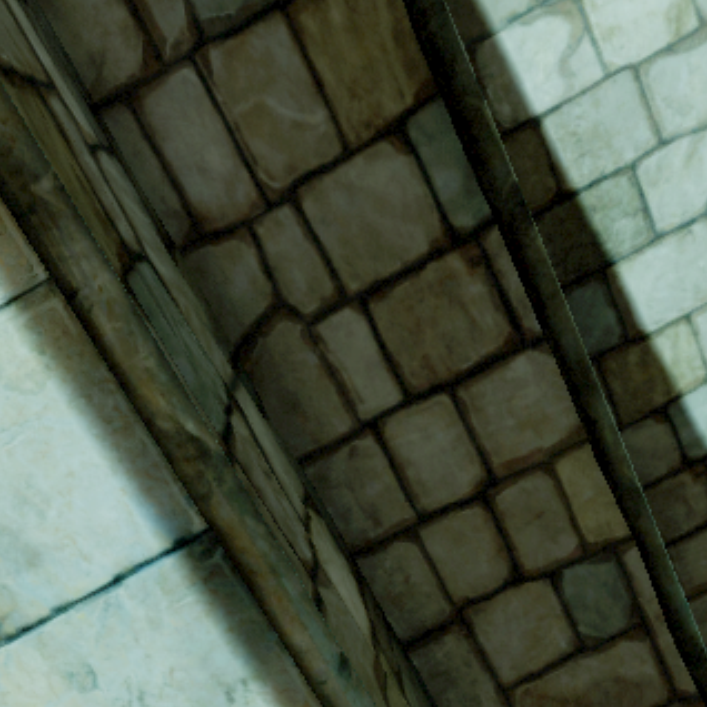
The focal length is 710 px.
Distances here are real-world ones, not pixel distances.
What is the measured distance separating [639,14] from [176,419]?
254 centimetres

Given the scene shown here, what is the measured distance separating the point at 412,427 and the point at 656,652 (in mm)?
1313

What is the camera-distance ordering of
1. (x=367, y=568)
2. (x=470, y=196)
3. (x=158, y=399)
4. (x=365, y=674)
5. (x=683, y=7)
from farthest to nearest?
(x=683, y=7) > (x=367, y=568) > (x=470, y=196) > (x=365, y=674) > (x=158, y=399)

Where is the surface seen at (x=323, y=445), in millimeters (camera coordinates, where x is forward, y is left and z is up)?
(2281, 103, -303)

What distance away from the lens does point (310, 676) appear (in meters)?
1.27

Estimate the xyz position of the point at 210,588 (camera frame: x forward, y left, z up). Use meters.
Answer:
(1.24, 0.26, -0.42)

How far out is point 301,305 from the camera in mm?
2168

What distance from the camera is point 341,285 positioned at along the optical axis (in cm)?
217

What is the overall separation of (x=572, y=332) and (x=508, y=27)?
4.03 ft

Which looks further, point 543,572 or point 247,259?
point 543,572

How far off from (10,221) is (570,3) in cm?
240

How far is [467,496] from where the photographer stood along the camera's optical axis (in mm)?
2384

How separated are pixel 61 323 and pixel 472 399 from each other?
58.6 inches

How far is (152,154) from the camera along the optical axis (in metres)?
2.02

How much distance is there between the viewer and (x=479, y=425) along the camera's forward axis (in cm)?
234

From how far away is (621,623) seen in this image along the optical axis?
258cm

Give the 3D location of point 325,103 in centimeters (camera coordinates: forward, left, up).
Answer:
(206, 9, 70)

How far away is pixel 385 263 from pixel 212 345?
25.0 inches

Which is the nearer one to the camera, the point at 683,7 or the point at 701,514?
the point at 683,7

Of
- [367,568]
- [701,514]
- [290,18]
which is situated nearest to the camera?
[290,18]

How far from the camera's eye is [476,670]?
256 cm

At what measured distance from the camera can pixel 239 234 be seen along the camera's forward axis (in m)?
2.10

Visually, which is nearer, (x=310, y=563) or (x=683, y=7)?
(x=310, y=563)
